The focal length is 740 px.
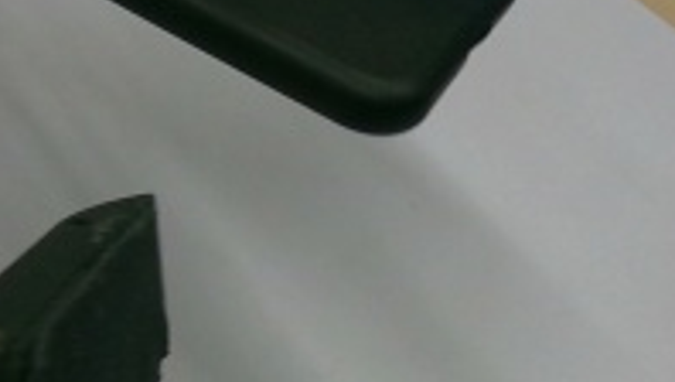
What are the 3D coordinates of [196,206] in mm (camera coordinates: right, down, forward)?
(-49, 5, 265)

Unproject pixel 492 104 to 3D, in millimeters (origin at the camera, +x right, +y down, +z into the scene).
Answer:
(72, -40, 337)

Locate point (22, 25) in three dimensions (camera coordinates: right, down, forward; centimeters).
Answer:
(-12.7, -6.7, 30.8)

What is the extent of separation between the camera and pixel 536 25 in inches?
15.40

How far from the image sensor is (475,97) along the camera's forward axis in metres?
0.34

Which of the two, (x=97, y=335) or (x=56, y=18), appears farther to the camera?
(x=56, y=18)

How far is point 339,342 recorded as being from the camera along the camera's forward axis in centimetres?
23.9

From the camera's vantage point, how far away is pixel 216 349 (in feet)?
0.75

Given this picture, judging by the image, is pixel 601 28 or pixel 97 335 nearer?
pixel 97 335

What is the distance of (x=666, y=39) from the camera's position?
0.41 metres

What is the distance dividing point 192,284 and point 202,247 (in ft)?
0.05

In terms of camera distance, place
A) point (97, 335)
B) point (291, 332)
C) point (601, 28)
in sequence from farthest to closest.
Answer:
point (601, 28) > point (291, 332) > point (97, 335)

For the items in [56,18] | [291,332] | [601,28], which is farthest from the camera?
[601,28]

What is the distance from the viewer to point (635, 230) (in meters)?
0.30

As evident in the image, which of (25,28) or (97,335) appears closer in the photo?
(97,335)

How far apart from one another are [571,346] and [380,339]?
0.228ft

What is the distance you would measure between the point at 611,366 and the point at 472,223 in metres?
0.07

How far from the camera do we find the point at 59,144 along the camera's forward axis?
0.27 m

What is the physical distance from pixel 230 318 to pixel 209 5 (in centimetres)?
12.3

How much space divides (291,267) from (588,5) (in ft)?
0.86

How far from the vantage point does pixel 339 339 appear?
24.0cm

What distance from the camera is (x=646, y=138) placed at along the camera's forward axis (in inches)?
13.56

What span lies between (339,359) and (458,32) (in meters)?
0.12
